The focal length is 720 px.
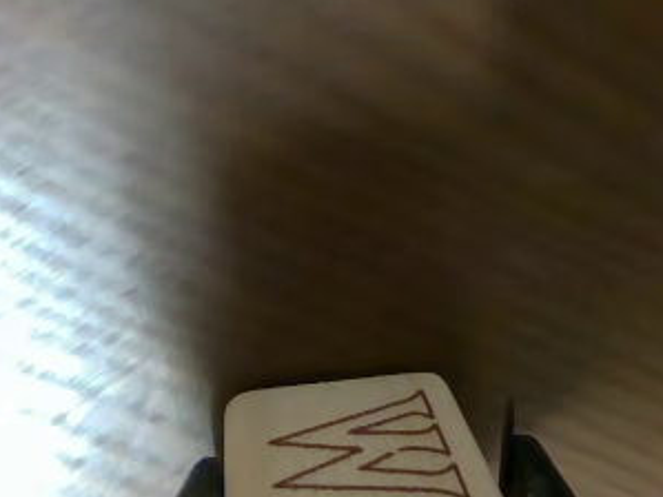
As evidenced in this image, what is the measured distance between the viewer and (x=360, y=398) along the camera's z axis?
0.095 metres

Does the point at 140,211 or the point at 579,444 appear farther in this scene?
the point at 579,444

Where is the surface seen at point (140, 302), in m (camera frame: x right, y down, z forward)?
(-0.024, 0.007, 0.092)

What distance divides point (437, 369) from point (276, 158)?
38mm

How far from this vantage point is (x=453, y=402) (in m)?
0.093

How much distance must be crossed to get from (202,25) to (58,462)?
6.1 cm

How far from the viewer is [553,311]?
10.1 cm

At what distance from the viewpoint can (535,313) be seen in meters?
0.100

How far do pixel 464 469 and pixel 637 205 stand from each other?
4.4 cm

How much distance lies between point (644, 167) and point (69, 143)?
0.240 feet

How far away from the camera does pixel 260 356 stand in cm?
9.7

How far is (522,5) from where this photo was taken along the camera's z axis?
0.086 m

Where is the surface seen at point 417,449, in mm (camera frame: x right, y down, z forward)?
(10, 24, 85)

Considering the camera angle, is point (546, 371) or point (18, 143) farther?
point (546, 371)

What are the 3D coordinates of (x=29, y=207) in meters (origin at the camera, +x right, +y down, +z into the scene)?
(-0.036, -0.005, 0.086)

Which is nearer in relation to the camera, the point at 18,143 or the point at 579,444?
the point at 18,143

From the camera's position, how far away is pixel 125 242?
8.9 centimetres

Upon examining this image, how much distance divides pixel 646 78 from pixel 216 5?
0.178 feet

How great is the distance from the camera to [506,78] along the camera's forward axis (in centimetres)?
8.9

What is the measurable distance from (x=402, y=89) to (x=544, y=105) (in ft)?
0.061

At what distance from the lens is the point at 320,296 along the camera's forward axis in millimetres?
95
